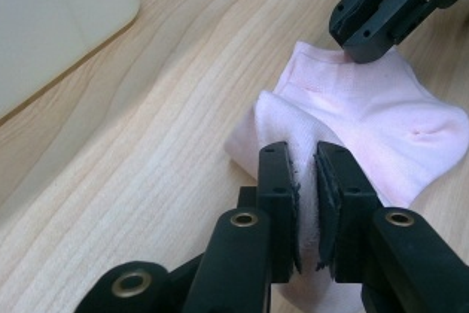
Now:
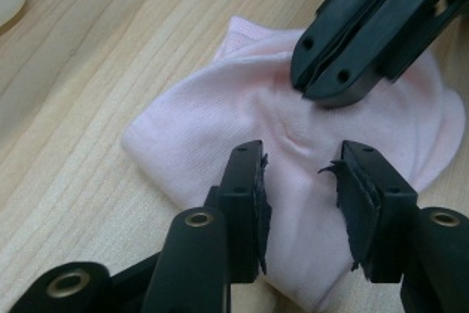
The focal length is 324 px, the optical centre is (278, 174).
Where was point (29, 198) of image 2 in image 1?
[148, 148]
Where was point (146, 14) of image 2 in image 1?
[224, 25]
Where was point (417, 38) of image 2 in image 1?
moved
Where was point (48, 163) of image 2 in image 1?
[159, 126]
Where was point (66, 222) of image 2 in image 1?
[174, 166]
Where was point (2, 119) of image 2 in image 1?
[125, 94]
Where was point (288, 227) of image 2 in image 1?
hidden
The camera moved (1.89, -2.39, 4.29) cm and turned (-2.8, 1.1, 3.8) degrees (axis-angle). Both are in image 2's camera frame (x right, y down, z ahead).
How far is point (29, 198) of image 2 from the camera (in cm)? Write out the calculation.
Match in image 1: (148, 148)
Lens distortion: small
Without the rotation = (148, 148) rotated by (2.8, -1.1, -3.8) degrees = (138, 141)
Parallax in x = 138 - 29 = 109 px
Pixels from centre = 138 - 278 = -140 px
Depth = (focal length * move right - pixels from centre * move ahead) / parallax = (324 * 1.89 - (-140) * 4.29) / 109 = (612.36 - (-600.6)) / 109 = 1212.96 / 109 = 11.1 cm
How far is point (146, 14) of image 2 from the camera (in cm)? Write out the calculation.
Match in image 1: (224, 25)
Lens distortion: small
Without the rotation = (224, 25) rotated by (2.8, -1.1, -3.8) degrees = (206, 9)
Parallax in x = 206 - 146 = 60 px
Pixels from centre = 206 - 278 = -72 px
Depth = (focal length * move right - pixels from centre * move ahead) / parallax = (324 * 1.89 - (-72) * 4.29) / 60 = (612.36 - (-308.88)) / 60 = 921.24 / 60 = 15.4 cm
